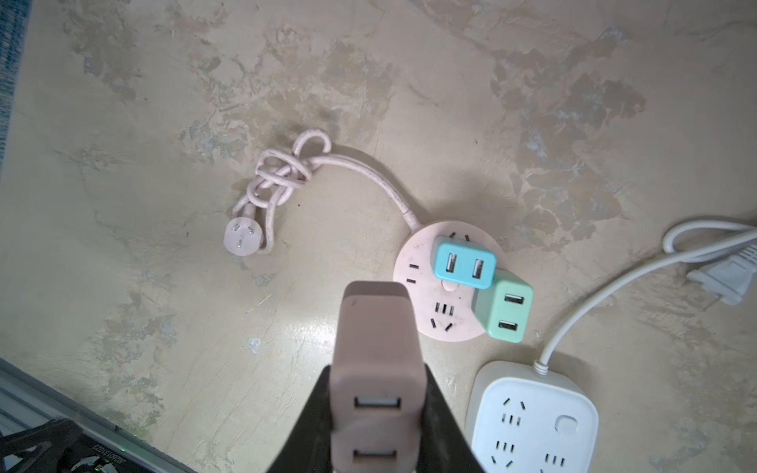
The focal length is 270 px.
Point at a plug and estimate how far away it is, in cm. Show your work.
Pixel: (463, 263)
Edges: (431, 254), (494, 269)
Size in pixels = sqrt((494 - 431)^2 + (269 - 254)^2) = 65 px
Real size: about 4.3 cm
Depth = focal length * real size / size in pixels = 270 * 4.3 / 65 = 17.9 cm
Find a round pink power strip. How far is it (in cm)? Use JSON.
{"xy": [445, 319], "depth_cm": 23.5}
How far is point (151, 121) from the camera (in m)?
0.292
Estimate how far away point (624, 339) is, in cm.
24.3
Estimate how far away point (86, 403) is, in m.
0.337
